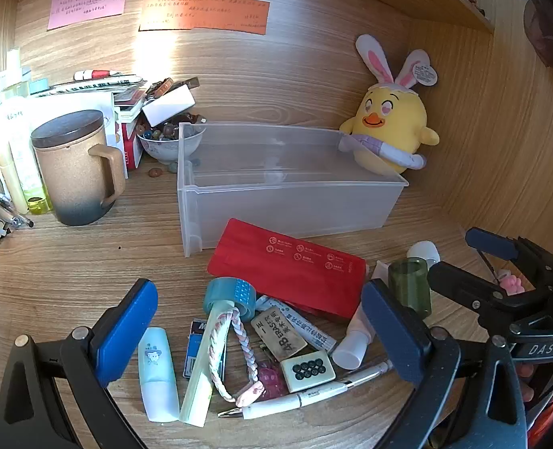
Checking: how far is the spot at column 286, row 17 from the worktop @ column 60, row 273? [inches]
The straight-line distance between the spot at column 286, row 17 and the worktop @ column 60, row 273 is 19.0 inches.
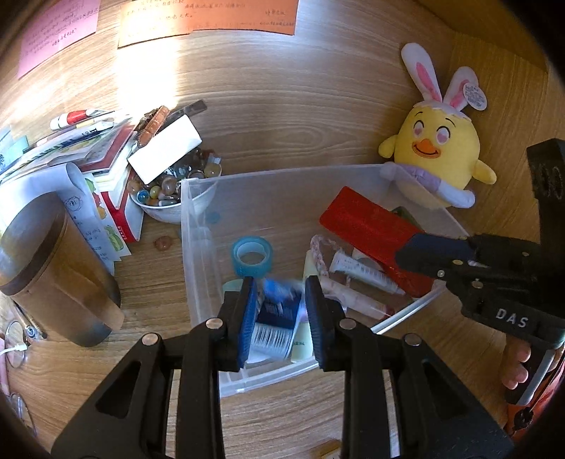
Checking: how far is the blue tape roll @ column 251, row 254 from the yellow plush chick @ column 436, row 159? [inches]
The straight-line distance between the blue tape roll @ column 251, row 254 and the yellow plush chick @ column 436, row 159 is 11.0 inches.
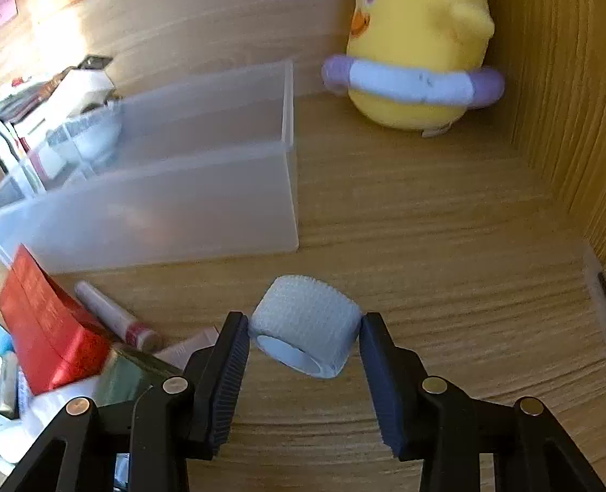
Checking: how far is the white tape roll @ column 305, row 324 from the box @ column 156, row 205? [inches]
The straight-line distance between the white tape roll @ column 305, row 324 and the box @ column 156, row 205 is 4.4 inches.
